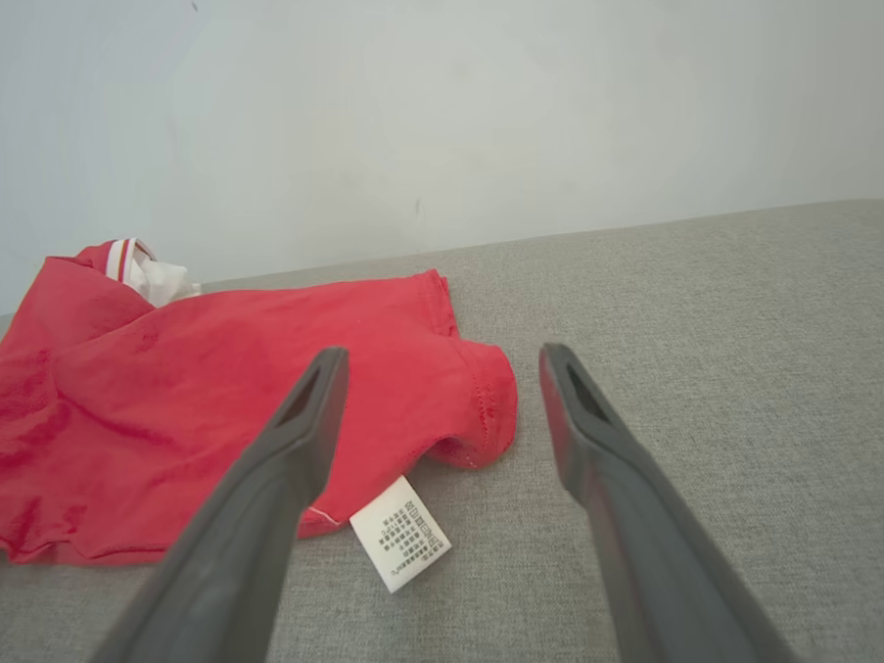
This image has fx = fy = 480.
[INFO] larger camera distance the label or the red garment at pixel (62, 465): red garment
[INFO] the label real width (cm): 3
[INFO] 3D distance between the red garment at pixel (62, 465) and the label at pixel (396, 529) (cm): 19
